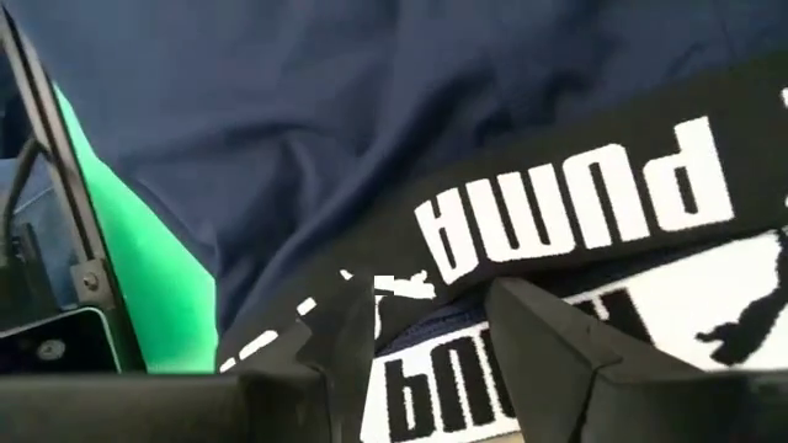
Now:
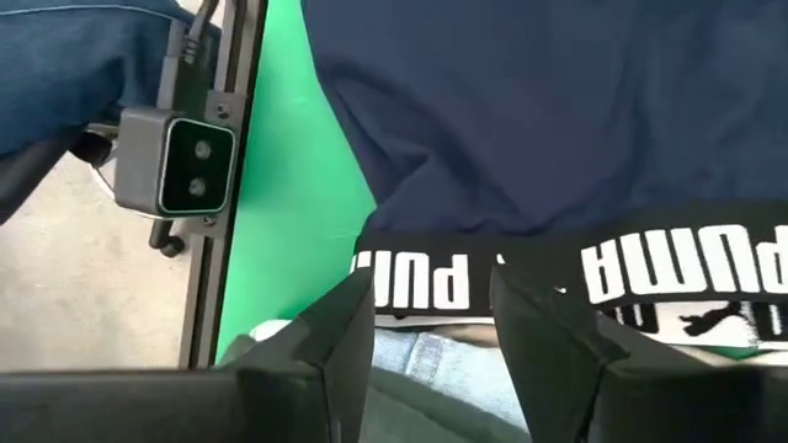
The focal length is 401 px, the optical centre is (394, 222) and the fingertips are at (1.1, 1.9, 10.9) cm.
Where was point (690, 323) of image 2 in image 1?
[720, 342]
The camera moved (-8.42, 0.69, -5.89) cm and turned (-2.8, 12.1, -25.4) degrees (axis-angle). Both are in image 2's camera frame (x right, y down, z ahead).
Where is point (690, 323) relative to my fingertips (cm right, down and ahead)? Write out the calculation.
Match in image 1: (720, 342)
Lens distortion: small
Corrected for the turn = (720, 342) rotated by (2.8, -12.1, 25.4) degrees = (532, 403)
Parallax in x = 532 - 690 = -158 px
Pixels from centre = 532 - 394 = 138 px
Depth = (focal length · move right - pixels from centre · move ahead) / parallax = (401 · (-8.42) - 138 · (-5.89)) / (-158) = (-3376.42 - (-812.82)) / (-158) = -2563.6 / (-158) = 16.2 cm
Right of the camera ≈ 12.1 cm
Down from the camera ≈ 4.1 cm
Offset = (right, down, depth) - fingertips = (12.1, 4.1, 16.2) - (1.1, 1.9, 10.9) = (11.0, 2.2, 5.3) cm
Between the fingers? no
